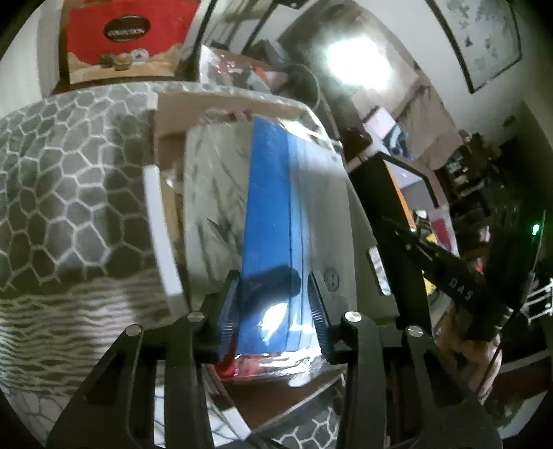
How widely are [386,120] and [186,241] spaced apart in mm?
1050

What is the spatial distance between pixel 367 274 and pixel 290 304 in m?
0.11

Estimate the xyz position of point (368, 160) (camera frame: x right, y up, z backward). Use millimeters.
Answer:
(172, 115, -350)

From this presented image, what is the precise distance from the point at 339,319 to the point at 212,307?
55 mm

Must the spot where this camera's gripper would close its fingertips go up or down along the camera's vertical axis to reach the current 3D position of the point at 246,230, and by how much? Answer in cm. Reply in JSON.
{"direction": "up", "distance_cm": 3.0}

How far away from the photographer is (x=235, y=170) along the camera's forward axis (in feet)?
0.52

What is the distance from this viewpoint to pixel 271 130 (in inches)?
6.60

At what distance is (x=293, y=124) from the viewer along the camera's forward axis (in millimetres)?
196

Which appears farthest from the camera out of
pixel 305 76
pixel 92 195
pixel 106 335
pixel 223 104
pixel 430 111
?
pixel 430 111

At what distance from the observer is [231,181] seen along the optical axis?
0.15 m

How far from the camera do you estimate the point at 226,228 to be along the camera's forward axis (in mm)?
146

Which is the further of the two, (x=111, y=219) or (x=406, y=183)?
(x=406, y=183)

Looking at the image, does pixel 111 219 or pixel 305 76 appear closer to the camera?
pixel 111 219

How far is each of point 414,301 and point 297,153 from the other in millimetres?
290

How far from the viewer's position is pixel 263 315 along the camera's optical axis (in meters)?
0.12

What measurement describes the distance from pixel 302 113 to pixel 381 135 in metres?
0.87

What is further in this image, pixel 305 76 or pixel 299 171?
pixel 305 76

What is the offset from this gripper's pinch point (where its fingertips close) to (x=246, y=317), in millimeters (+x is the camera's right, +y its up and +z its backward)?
(-15, -19, 18)

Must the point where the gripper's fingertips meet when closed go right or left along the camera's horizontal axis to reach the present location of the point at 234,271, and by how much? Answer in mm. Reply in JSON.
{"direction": "left", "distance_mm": 22}

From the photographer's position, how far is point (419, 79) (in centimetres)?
83.3

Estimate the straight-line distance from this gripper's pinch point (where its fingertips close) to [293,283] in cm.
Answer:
1.3

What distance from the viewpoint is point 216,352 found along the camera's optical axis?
6.3 centimetres

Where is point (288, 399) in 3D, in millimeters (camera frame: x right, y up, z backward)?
(9, -117, -105)

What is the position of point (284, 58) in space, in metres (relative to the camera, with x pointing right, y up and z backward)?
(0.042, 0.671, -0.682)

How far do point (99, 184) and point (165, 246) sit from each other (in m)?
0.12

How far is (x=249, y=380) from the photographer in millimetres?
120

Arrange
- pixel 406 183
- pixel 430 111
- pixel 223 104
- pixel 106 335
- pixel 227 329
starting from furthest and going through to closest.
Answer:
1. pixel 430 111
2. pixel 406 183
3. pixel 223 104
4. pixel 106 335
5. pixel 227 329
